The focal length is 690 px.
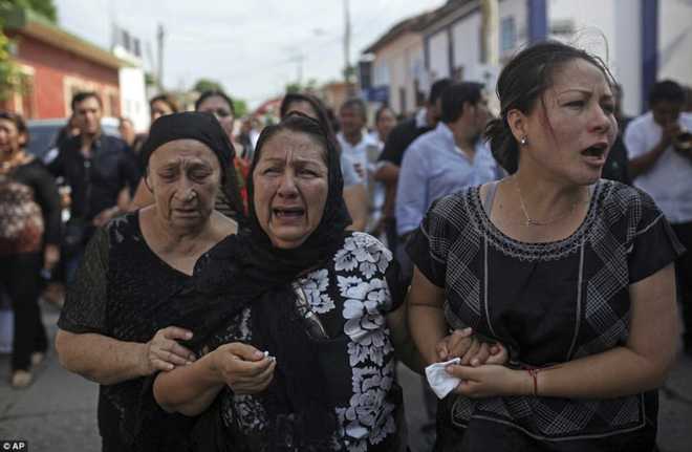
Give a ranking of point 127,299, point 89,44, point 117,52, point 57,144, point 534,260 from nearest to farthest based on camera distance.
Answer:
point 534,260 < point 127,299 < point 57,144 < point 89,44 < point 117,52

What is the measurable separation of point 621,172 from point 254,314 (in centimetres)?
295

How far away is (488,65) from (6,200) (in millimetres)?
5381

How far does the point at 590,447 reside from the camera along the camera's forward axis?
1.91 m

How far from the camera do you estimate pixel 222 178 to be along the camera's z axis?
9.04ft

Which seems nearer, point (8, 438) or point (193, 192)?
point (193, 192)

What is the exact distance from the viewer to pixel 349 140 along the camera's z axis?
7.29m

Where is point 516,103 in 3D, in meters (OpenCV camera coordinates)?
(0.50, -0.36, 2.03)

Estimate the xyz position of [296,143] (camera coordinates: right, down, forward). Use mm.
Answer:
(-156, -259, 2160)

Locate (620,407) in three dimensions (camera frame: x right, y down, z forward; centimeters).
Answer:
(78, 51, 196)

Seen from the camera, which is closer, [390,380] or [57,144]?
[390,380]

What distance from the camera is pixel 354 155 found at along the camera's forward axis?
7043 mm

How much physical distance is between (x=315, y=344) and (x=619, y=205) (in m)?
0.96

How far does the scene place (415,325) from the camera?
2207 mm

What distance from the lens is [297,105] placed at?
4152mm

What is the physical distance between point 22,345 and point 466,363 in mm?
4512

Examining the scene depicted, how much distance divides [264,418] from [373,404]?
0.34 meters

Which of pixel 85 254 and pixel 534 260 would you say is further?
pixel 85 254

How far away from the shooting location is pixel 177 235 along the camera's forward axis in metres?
2.57

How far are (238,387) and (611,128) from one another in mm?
1262

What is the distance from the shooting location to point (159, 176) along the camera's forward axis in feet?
8.38

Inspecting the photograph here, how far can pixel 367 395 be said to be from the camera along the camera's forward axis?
2.11 metres

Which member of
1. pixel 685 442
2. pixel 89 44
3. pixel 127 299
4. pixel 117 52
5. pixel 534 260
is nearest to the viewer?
pixel 534 260
